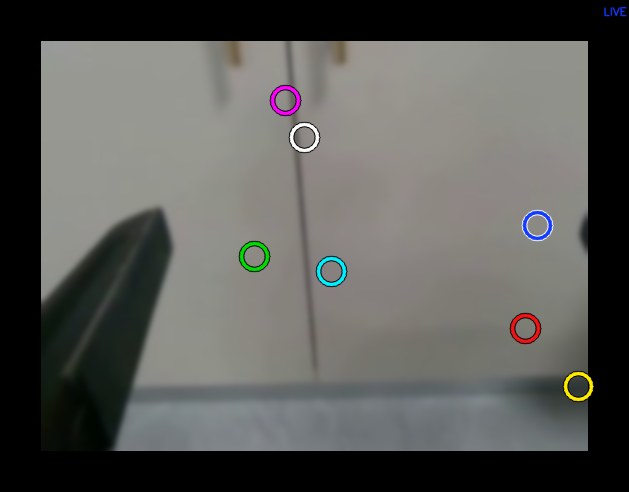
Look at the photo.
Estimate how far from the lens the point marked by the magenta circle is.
0.443 m
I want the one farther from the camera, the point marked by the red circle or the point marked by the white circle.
the point marked by the red circle
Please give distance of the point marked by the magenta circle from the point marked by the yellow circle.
0.588 m
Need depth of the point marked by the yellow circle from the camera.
0.757 m
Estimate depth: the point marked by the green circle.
0.548 m
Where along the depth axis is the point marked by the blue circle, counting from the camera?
0.526 m
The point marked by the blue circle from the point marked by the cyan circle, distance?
0.204 m
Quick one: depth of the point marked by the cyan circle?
0.560 m
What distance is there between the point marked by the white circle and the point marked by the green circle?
0.139 m
